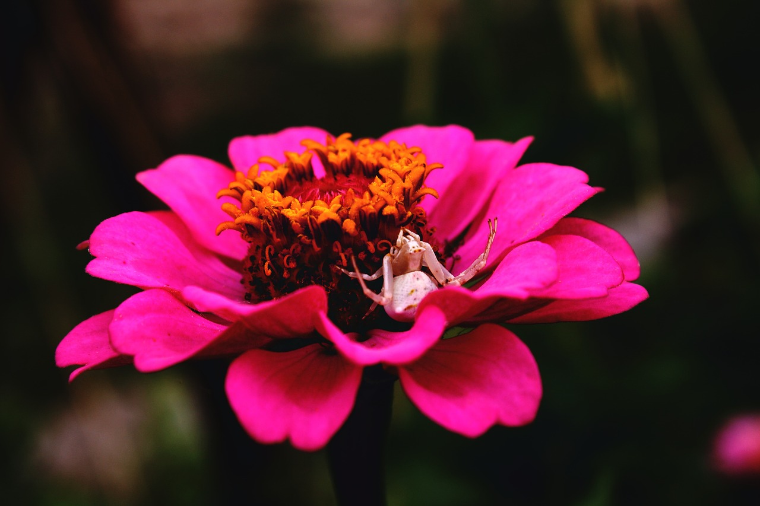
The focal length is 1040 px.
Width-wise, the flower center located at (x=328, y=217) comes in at 2.1 cm.
